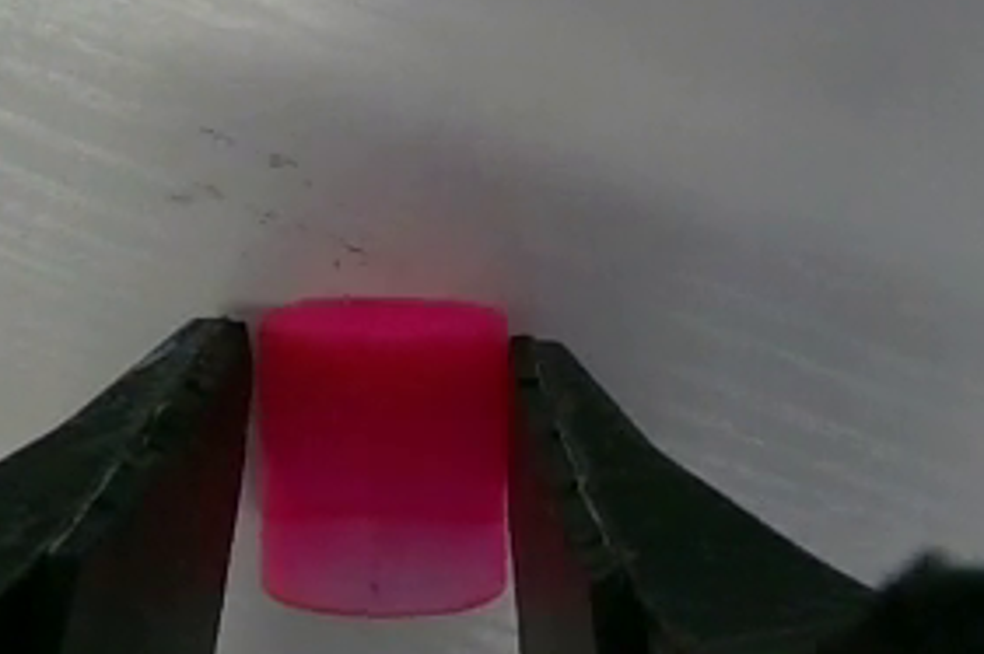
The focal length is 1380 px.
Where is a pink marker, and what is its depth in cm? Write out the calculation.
Pixel: (379, 389)
Opposite edges: (385, 302), (385, 613)
Apparent span = 613 − 302 = 311 px
True span ≈ 3.3 cm
Depth = focal length × true span / apparent span = 1380 × 3.3 / 311 = 14.6 cm
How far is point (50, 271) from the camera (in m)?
0.150
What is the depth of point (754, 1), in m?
0.143
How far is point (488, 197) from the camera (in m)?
0.148
